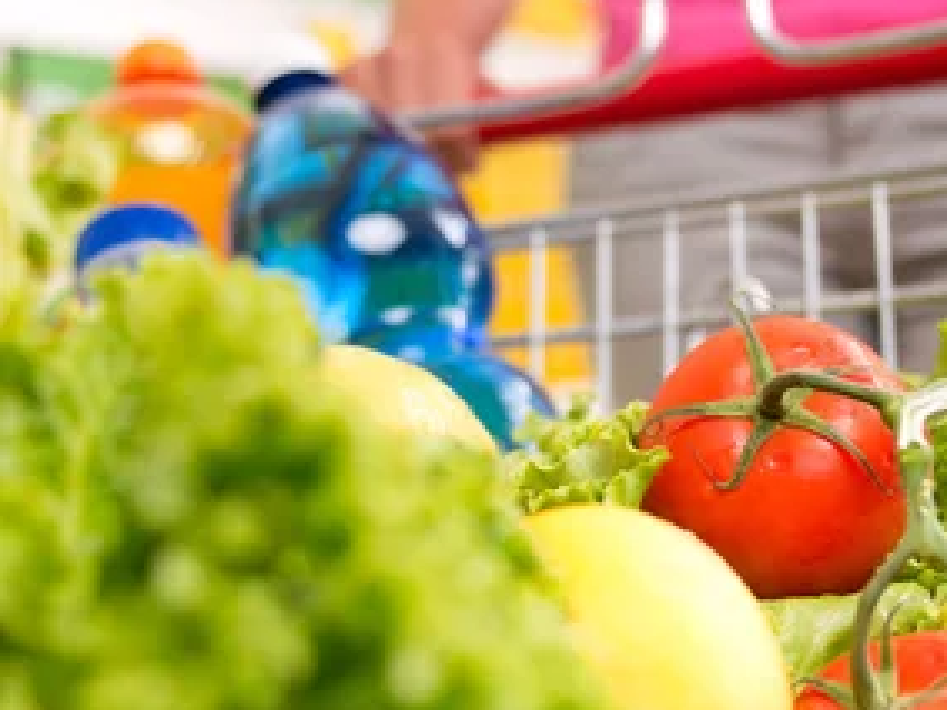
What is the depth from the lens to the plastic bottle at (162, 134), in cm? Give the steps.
Edge pixels: (137, 44), (221, 250)
True size across the line of sight ≈ 13.6 cm
Size in pixels = √((221 - 137)² + (250 - 44)²) = 222 px
Focal length ≈ 1890 px
Distance = focal length × true size / size in pixels = 1890 × 13.6 / 222 = 115.8 cm
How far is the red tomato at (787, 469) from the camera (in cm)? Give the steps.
Edge pixels: (772, 314), (772, 599)
True size across the line of sight ≈ 7.7 cm
Size in pixels = 599 - 314 = 285 px
Distance = focal length × true size / size in pixels = 1890 × 7.7 / 285 = 51.1 cm
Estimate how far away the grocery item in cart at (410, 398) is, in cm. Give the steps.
Edge pixels: (326, 370), (487, 431)
True size across the line of sight ≈ 4.4 cm
Size in pixels = √((487 - 326)² + (431 - 370)²) = 172 px
Distance = focal length × true size / size in pixels = 1890 × 4.4 / 172 = 48.3 cm
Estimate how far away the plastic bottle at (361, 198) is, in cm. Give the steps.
Edge pixels: (248, 142), (485, 346)
True size across the line of sight ≈ 14.5 cm
Size in pixels = √((485 - 248)² + (346 - 142)²) = 313 px
Distance = focal length × true size / size in pixels = 1890 × 14.5 / 313 = 87.6 cm
